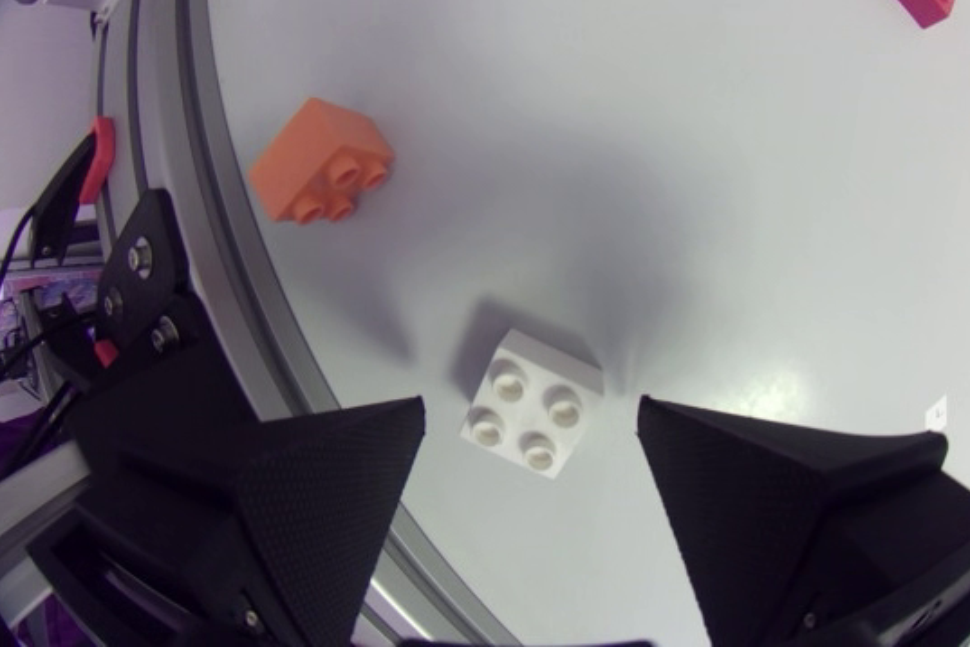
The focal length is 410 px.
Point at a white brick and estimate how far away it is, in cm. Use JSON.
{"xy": [530, 403], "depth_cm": 10.9}
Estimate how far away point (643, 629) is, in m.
0.148
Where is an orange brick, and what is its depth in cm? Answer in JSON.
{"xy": [322, 163], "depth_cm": 9.0}
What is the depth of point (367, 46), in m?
0.113
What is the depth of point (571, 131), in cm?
11.1
